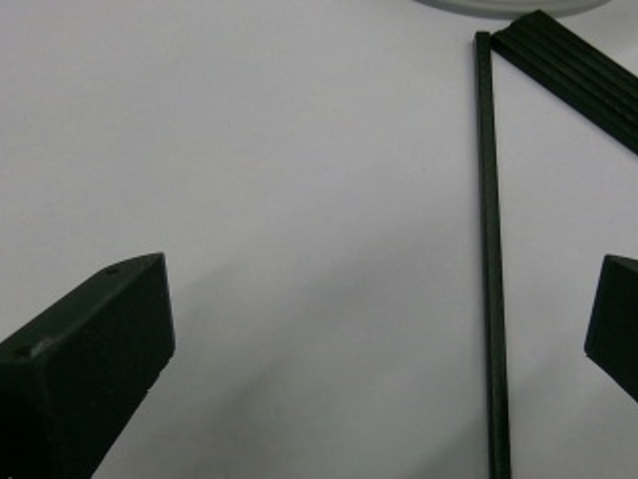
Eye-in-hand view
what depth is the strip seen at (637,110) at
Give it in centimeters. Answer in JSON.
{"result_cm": 15.5}
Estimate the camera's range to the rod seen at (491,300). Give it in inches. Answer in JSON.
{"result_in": 4.9}
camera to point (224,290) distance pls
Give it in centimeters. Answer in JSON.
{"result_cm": 13.1}
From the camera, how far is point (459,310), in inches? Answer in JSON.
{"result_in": 4.9}
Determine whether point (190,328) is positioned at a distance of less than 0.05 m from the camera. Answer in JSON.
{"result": false}
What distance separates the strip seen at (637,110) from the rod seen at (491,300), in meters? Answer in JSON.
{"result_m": 0.101}
